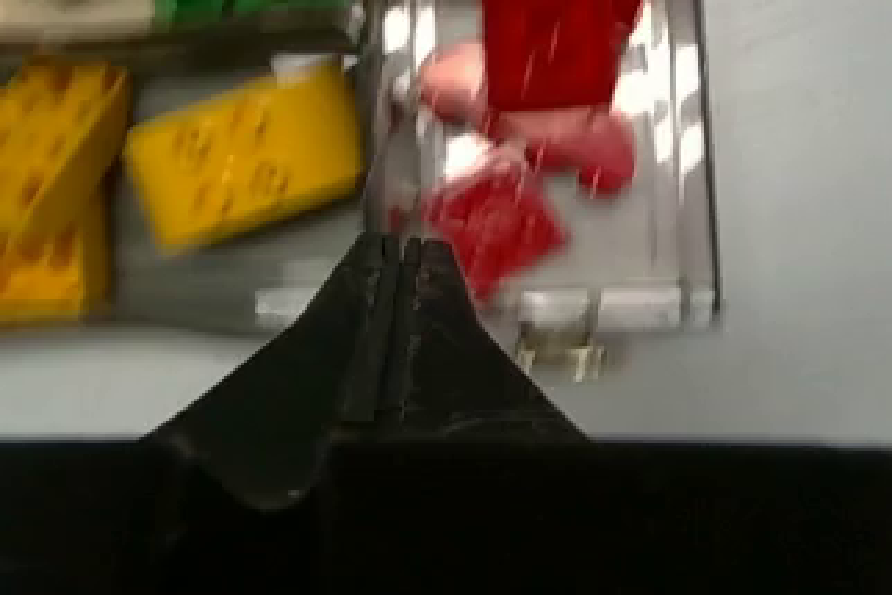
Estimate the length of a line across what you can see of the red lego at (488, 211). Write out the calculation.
Real size ≈ 2.8 cm
Edges: (467, 179), (525, 267)
Size in the image = sqrt((525 - 467)^2 + (267 - 179)^2) = 105 px
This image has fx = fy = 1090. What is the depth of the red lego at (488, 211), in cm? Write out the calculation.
Distance from the camera = focal length * real size / size in the image = 1090 * 2.8 / 105 = 29.1 cm
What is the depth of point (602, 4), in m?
0.27
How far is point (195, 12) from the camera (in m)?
0.30
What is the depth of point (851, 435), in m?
0.30
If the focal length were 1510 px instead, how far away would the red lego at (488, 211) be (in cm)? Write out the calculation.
Distance from the camera = focal length * real size / size in the image = 1510 * 2.8 / 105 = 40.3 cm
